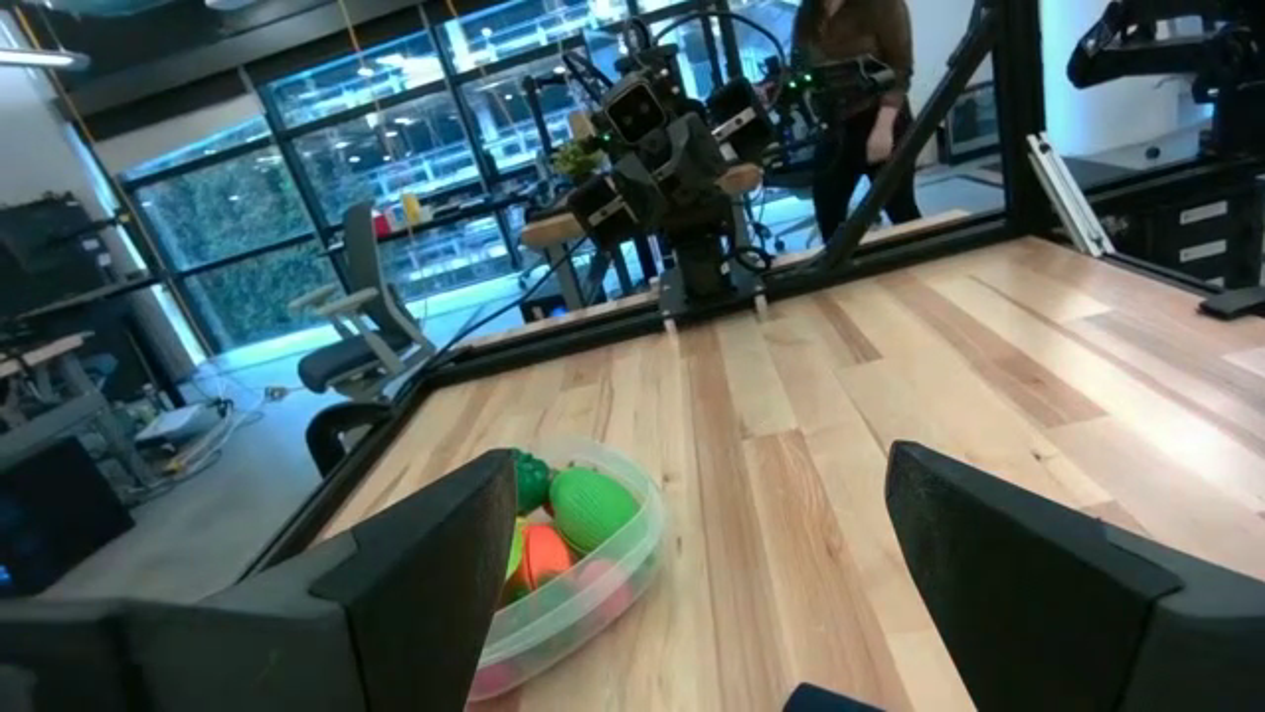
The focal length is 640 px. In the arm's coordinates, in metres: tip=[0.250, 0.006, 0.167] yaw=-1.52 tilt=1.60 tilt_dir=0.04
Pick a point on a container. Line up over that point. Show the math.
Container: pixel (546, 623)
Going straight down, the gripper lands: below the image
Gap right in the image ≈ -0.093 m
Gap up in the image ≈ 0.147 m
Image right, in the arm's axes = (cos(yaw), sin(yaw)) = (cos(-1.52), sin(-1.52)) = (0.051, -0.999)
Image up, in the arm's axes = (-sin(yaw), cos(yaw)) = (0.999, 0.051)
Move = gap right * image right + gap up * image up = -0.093 * (0.051, -0.999) + 0.147 * (0.999, 0.051) = (0.142, 0.100) m
Goal = tip + move = (0.250, 0.006) + (0.142, 0.100) = (0.392, 0.106) m
Distance to move = sqrt(0.142^2 + 0.100^2) = 0.174 m
Lined up before the move (within 0.02 m)? 0.174 >= 0.02, so no
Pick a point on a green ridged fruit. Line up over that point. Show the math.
Green ridged fruit: pixel (595, 505)
Going straight down, the gripper lands: below the image
Gap right in the image ≈ -0.072 m
Gap up in the image ≈ 0.227 m
Image right, in the arm's axes = (cos(yaw), sin(yaw)) = (cos(-1.52), sin(-1.52)) = (0.051, -0.999)
Image up, in the arm's axes = (-sin(yaw), cos(yaw)) = (0.999, 0.051)
Move = gap right * image right + gap up * image up = -0.072 * (0.051, -0.999) + 0.227 * (0.999, 0.051) = (0.223, 0.084) m
Goal = tip + move = (0.250, 0.006) + (0.223, 0.084) = (0.473, 0.090) m
Distance to move = sqrt(0.223^2 + 0.084^2) = 0.238 m
Lined up before the move (within 0.02 m)? 0.238 >= 0.02, so no
